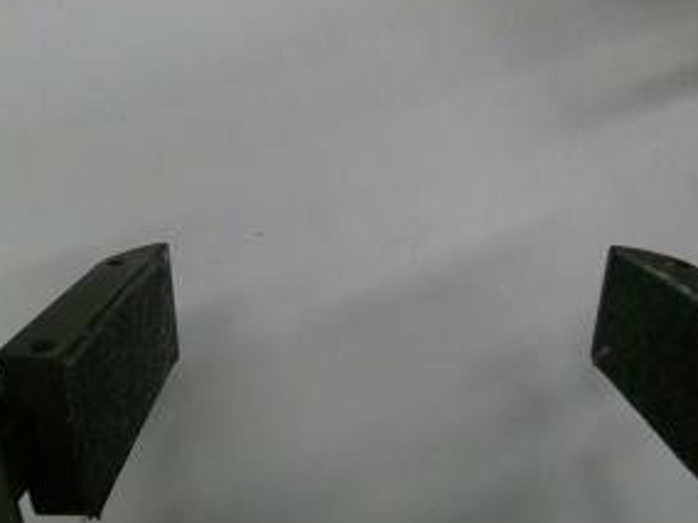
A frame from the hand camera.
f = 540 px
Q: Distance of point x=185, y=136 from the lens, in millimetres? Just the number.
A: 126
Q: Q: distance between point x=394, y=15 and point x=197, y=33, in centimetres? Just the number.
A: 5.1
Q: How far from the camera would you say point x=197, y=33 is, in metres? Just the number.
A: 0.136
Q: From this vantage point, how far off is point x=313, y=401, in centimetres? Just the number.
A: 10.8
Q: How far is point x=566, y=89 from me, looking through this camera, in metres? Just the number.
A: 0.136
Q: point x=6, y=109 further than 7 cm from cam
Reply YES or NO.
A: YES
